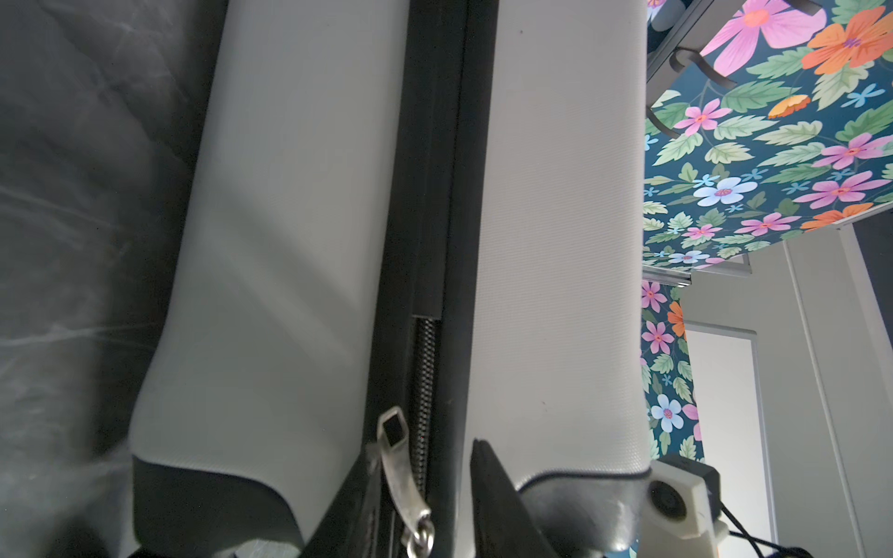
Give the two-axis move, ignoring depth, that centers the gripper on the zipper @ 424,368. Answer: Left by 2 mm; up by 17 mm.
what's the forward distance to the zipper @ 424,368 from the fingertips along the tool axis Answer: 19 mm.
